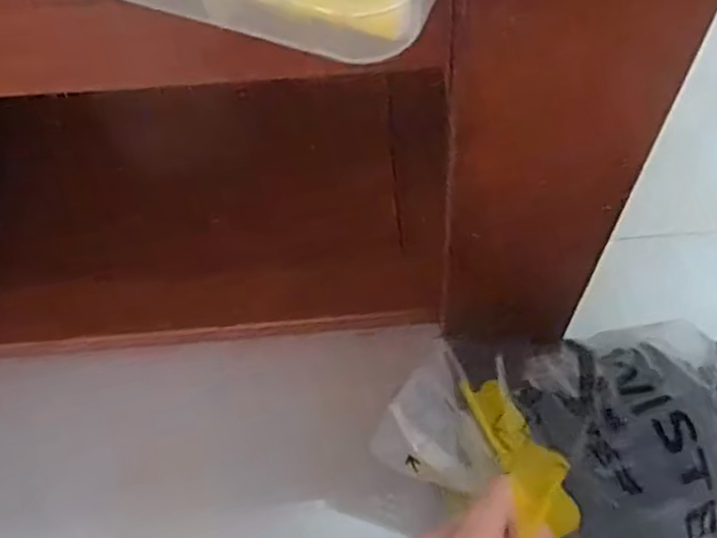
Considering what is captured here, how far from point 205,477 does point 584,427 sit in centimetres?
41.5

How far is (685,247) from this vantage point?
73.4 cm

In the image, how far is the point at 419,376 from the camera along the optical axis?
39.7 centimetres

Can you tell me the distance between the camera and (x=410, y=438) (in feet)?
1.282

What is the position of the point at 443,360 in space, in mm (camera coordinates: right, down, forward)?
(50, 52, 390)

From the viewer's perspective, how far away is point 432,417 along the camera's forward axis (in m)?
0.389

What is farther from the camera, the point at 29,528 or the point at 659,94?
the point at 29,528

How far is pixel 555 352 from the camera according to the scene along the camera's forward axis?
1.580 feet

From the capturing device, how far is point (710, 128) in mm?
713

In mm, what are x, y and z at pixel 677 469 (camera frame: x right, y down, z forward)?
(196, 122, 405)

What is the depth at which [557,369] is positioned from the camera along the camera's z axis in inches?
17.67

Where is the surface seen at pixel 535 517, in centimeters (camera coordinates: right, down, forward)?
(8.7, 12.1, 32.8)

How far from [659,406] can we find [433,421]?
15.7 cm

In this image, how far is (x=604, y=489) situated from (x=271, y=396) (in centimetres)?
42.5

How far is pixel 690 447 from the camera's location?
1.371 ft

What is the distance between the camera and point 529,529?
1.059 feet

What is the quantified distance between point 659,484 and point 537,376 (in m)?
0.097

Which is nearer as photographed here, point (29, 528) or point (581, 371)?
point (581, 371)

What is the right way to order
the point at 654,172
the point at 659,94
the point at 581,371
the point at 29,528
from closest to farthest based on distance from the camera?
the point at 659,94, the point at 581,371, the point at 29,528, the point at 654,172

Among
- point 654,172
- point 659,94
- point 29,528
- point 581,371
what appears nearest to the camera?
point 659,94

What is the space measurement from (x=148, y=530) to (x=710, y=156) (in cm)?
67.2

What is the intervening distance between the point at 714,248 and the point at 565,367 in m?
0.375
